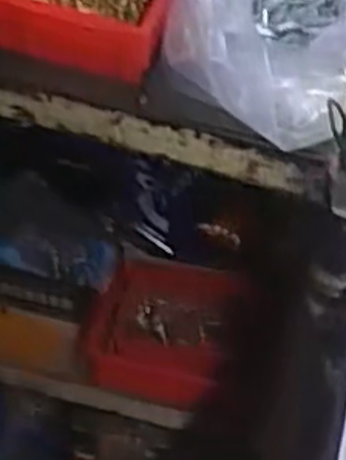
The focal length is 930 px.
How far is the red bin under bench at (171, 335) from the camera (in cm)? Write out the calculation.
Opposite edges: (175, 262), (137, 398)
True span ≈ 15.5 cm
Span in the image = sqrt((175 - 137)^2 + (398 - 262)^2) = 141 px
Depth = focal length * true span / span in the image = 930 * 15.5 / 141 = 102.2 cm
